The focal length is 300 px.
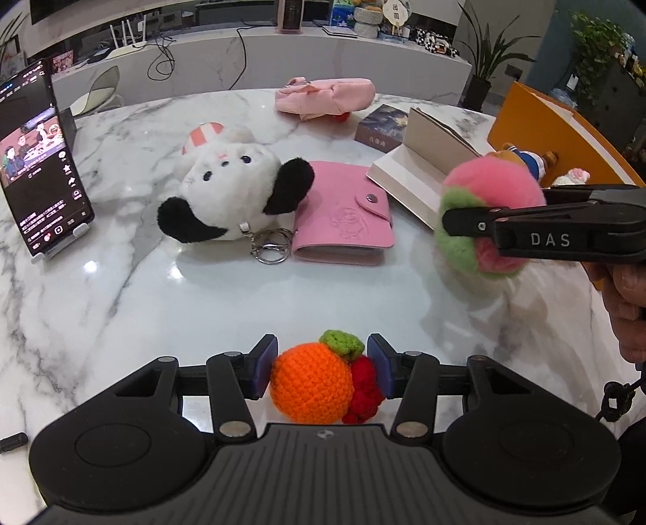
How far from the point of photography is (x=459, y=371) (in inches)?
3.66

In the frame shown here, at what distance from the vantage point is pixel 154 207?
0.794 feet

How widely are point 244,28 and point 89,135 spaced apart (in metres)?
1.246

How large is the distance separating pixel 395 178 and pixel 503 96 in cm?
229.8

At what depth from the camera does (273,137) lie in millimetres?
323

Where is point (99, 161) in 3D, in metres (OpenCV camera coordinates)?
(-0.277, -0.133, 0.275)

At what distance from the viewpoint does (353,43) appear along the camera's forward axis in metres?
1.115

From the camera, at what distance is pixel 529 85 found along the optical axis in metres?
1.598

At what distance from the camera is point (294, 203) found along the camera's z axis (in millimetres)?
212

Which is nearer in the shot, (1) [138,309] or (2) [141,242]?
(1) [138,309]

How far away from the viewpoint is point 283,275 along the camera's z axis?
219 mm

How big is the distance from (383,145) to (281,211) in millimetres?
182

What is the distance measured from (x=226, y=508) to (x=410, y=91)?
1.748 metres

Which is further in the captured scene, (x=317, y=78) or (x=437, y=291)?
(x=317, y=78)

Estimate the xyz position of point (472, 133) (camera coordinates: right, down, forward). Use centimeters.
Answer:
(24.2, -22.3, 41.5)

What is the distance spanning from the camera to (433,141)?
0.252 metres

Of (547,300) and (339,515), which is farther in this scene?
(547,300)

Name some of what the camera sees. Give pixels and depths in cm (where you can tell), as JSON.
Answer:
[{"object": "orange crochet fruit", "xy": [309, 381], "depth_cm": 11.6}, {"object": "open white box", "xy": [412, 177], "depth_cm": 26.3}, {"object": "stand", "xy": [42, 256]}, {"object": "dark card box", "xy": [381, 125], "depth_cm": 32.2}, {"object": "pink pouch", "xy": [326, 97], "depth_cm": 28.5}, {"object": "marble table", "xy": [282, 299], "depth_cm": 20.8}]
